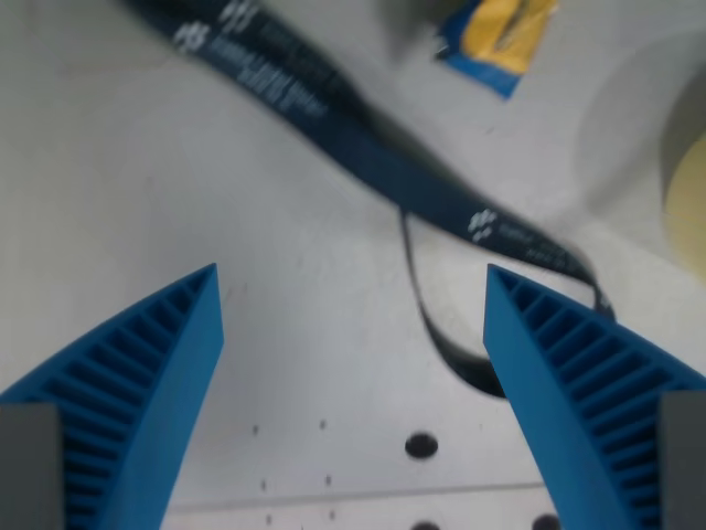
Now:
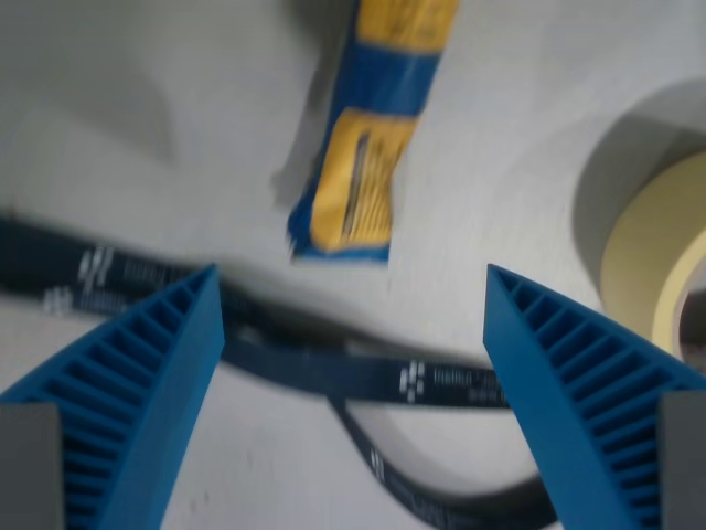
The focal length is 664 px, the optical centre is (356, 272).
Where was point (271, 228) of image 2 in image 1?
[409, 37]
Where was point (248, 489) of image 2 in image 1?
[288, 290]
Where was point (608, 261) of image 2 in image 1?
[684, 168]
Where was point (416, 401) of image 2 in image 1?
[479, 242]
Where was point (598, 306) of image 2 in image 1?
[657, 211]
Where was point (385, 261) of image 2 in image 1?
[506, 96]
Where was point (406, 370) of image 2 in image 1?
[479, 214]
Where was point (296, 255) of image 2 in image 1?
[438, 58]
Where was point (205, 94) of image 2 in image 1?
out of view
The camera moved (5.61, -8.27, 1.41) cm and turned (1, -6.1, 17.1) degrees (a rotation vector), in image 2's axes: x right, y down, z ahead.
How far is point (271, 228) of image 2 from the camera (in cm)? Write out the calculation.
In image 1: (409, 37)
Lens distortion: small
With the camera's turn undone = (409, 37) rotated by (-1, 6.1, -17.1) degrees = (409, 32)
Shift in y = 32 - 228 = -196 px
Pixels from centre = 32 - 272 = -240 px
Depth = (focal length * move down - pixels from centre * move ahead) / shift = (664 * (-8.27) - (-240) * 1.41) / (-196) = (-5491.28 - (-338.4)) / (-196) = -5152.88 / (-196) = 26.3 cm
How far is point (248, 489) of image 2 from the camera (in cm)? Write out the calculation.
In image 1: (288, 290)
Lens distortion: small
With the camera's turn undone = (288, 290) rotated by (-1, 6.1, -17.1) degrees = (368, 310)
Shift in y = 310 - 489 = -179 px
Pixels from centre = 310 - 272 = 38 px
Depth = (focal length * move down - pixels from centre * move ahead) / shift = (664 * (-8.27) - 38 * 1.41) / (-179) = (-5491.28 - 53.58) / (-179) = -5544.86 / (-179) = 31.0 cm
